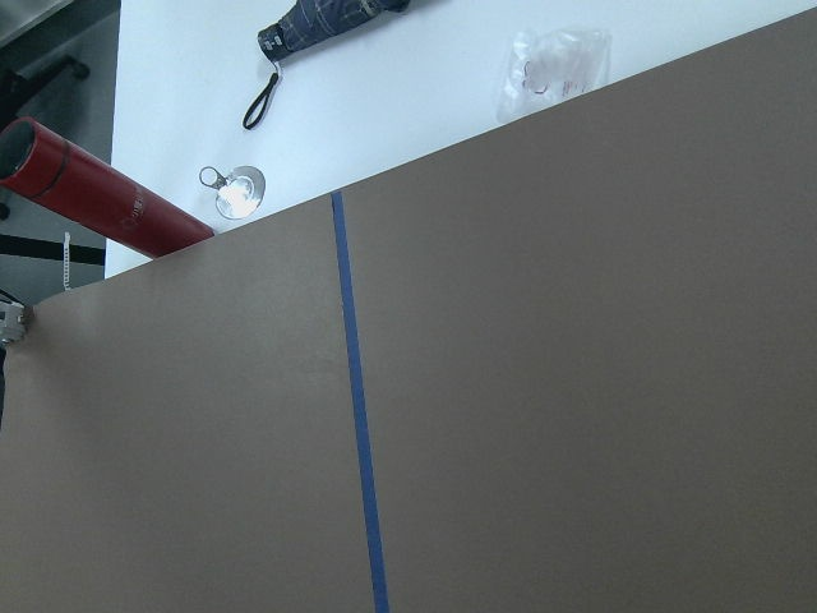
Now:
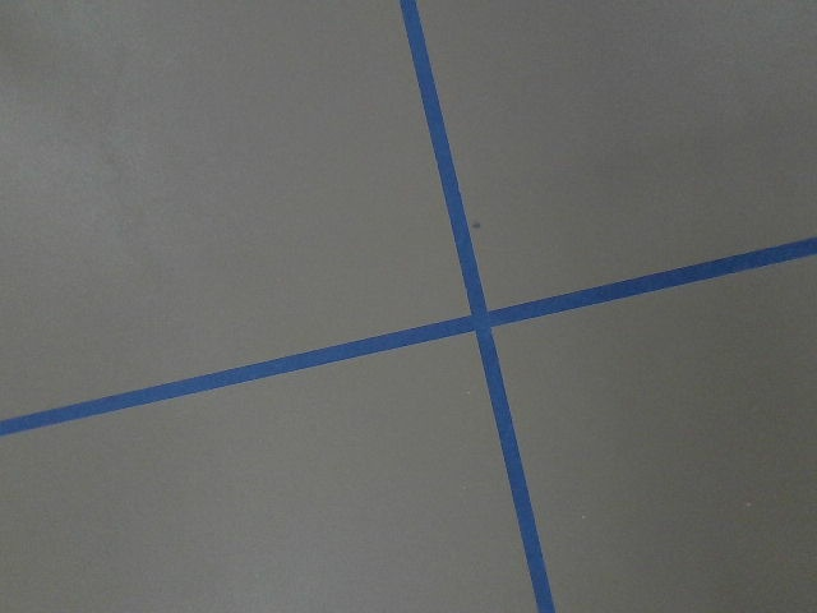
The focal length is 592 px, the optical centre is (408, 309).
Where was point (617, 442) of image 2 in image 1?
out of view
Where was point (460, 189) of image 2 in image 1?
[388, 593]
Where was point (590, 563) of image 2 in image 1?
out of view
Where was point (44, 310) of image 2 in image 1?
out of view
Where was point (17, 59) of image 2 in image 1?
[95, 430]
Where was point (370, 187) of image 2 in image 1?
[315, 577]
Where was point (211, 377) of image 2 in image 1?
out of view
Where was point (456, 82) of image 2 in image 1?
[392, 486]
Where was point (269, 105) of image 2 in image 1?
[249, 489]
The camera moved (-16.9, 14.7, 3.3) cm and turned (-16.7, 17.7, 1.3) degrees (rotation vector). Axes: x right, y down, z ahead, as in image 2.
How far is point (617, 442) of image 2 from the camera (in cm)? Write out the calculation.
Match in image 1: out of view, so can't triangulate
Estimated depth ≈ 36.3 cm
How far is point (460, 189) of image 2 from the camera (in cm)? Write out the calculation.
Match in image 1: (388, 593)
Lens distortion: small
With the camera's turn undone = (388, 593) rotated by (16.7, -17.7, -1.3) degrees = (211, 413)
Disparity in x = 211 − 460 = -249 px
Pixels from centre = 211 − 408 = -197 px
Depth = (focal length × move right − pixels from centre × move ahead) ÷ disparity = (592 × (-16.9) − (-197) × 3.3) ÷ (-249) = (-10004.8 − (-650.1)) ÷ (-249) = -9354.7 ÷ (-249) = 37.6 cm
